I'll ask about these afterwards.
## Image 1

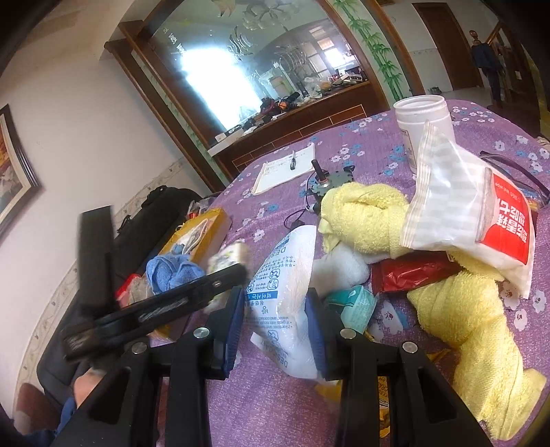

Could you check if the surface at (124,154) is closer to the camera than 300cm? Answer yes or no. Yes.
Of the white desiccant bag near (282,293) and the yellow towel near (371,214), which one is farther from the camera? The yellow towel.
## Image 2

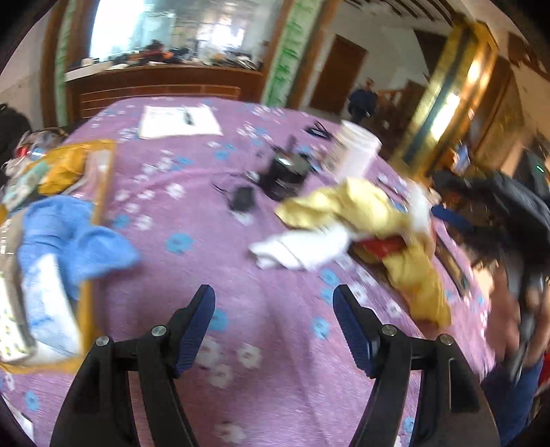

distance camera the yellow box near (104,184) 16.6cm.
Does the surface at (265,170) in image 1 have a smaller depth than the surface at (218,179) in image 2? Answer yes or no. No.
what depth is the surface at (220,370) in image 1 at 6.4cm.
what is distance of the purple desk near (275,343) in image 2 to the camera 16.0cm.
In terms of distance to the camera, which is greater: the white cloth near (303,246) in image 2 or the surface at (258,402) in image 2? The white cloth near (303,246) in image 2.
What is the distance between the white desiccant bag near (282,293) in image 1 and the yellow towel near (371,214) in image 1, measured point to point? 8.0cm.
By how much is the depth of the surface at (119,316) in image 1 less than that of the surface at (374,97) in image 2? 231.3cm.
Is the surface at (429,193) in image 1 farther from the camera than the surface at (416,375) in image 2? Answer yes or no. No.
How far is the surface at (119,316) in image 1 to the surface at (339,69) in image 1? 142.0cm.
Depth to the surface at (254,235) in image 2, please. 23.8cm.
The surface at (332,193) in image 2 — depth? 22.3cm.
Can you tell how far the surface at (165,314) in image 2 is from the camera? 15.0cm.
